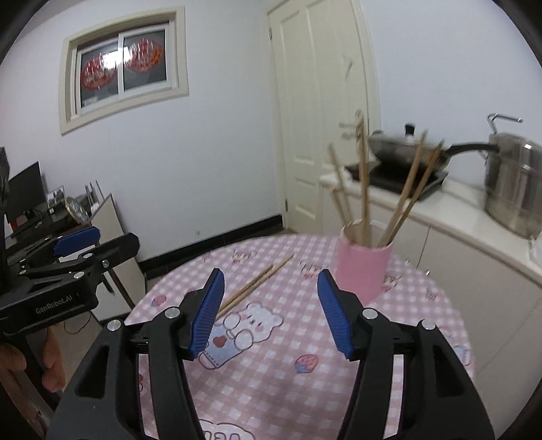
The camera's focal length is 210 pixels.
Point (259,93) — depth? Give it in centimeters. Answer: 147.9
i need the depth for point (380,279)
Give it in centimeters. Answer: 26.8
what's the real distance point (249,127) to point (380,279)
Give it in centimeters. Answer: 156.6
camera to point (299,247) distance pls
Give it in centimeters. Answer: 45.0
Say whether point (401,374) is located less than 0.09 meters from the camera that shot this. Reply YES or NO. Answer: NO
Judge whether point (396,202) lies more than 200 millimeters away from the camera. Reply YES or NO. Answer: YES
